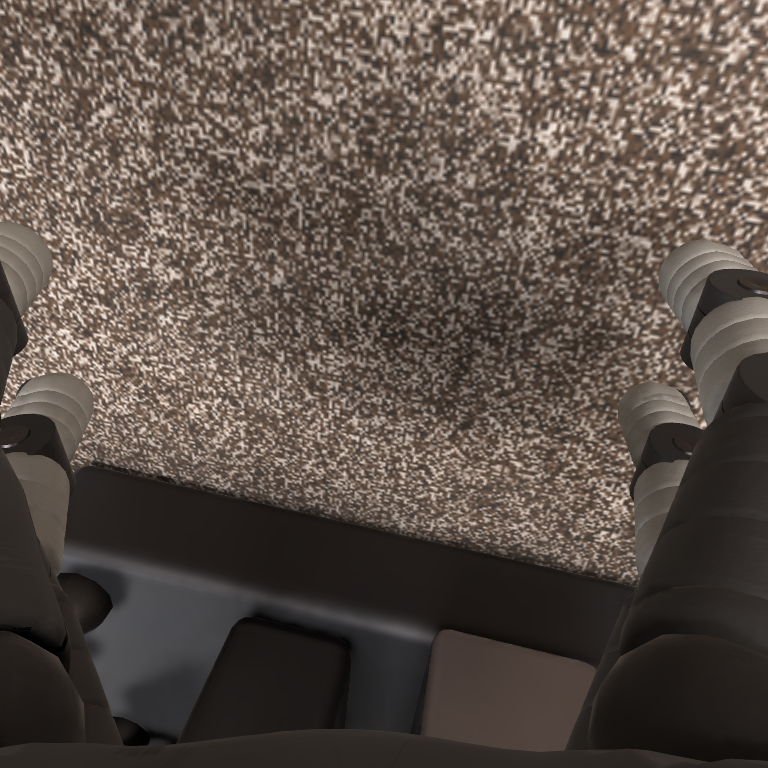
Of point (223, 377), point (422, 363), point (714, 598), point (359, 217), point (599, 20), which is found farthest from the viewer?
point (223, 377)

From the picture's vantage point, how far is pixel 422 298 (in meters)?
0.200

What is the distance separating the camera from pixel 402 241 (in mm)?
190

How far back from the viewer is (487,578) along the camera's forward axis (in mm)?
242

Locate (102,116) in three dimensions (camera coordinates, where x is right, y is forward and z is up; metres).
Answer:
(-0.092, 0.188, 0.087)

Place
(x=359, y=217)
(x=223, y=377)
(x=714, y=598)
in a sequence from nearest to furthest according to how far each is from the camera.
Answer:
(x=714, y=598) < (x=359, y=217) < (x=223, y=377)

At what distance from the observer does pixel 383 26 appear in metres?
0.159

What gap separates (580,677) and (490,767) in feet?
0.620

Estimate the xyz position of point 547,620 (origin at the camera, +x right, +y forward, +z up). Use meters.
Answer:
(0.064, 0.228, -0.093)

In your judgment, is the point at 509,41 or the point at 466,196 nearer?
the point at 509,41

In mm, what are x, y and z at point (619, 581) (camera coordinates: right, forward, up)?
(102, 252, -86)

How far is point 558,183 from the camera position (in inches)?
6.73

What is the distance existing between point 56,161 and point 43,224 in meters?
0.026

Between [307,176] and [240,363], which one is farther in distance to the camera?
[240,363]

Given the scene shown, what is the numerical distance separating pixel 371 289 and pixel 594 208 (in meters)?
0.076

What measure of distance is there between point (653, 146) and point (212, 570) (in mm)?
214

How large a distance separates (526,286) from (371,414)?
0.079 metres

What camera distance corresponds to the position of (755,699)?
0.136ft

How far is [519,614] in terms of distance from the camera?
0.750ft

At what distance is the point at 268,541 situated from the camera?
247mm

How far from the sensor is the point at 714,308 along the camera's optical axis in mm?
102

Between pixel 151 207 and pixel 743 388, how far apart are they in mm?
191

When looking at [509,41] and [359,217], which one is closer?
[509,41]
